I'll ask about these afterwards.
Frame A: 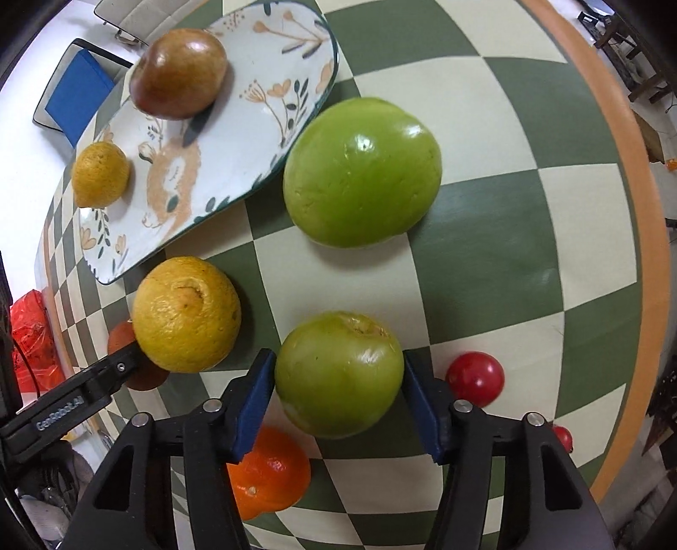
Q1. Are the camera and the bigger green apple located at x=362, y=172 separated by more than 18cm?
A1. nope

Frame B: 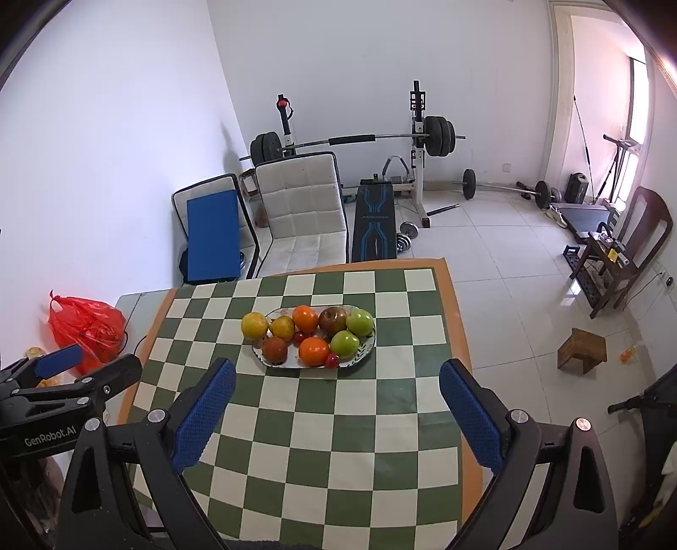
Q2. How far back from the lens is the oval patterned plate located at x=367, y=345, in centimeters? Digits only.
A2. 53.0

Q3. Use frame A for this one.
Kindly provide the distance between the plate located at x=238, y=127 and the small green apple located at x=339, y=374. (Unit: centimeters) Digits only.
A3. 14.0

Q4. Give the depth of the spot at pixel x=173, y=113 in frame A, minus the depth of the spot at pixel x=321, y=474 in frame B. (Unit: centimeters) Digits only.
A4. -27.6

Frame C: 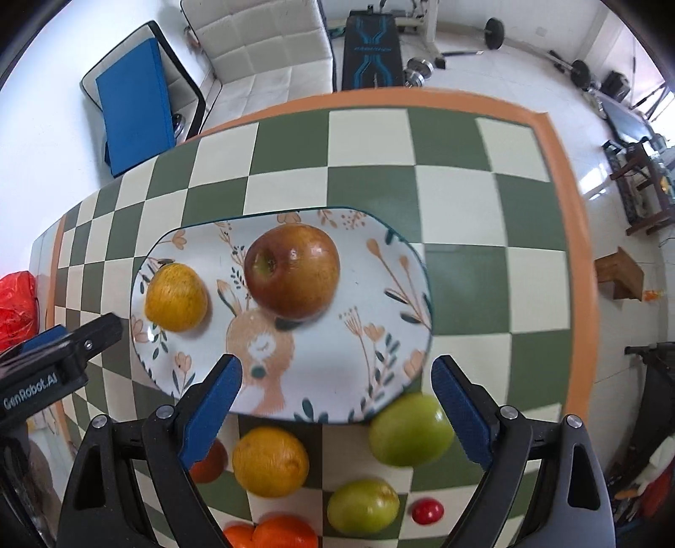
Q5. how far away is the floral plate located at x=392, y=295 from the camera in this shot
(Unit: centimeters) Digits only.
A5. 18.7

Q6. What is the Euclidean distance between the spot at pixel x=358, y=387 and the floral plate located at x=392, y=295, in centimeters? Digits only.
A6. 7.2

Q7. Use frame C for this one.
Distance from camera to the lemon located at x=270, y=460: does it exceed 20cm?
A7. nope

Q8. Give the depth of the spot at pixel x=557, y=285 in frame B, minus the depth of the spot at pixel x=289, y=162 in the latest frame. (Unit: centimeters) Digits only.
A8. 112.1

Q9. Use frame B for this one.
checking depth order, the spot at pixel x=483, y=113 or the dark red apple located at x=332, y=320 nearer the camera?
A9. dark red apple located at x=332, y=320

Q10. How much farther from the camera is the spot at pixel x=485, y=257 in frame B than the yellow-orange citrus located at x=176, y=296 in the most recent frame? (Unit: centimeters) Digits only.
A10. 145.3

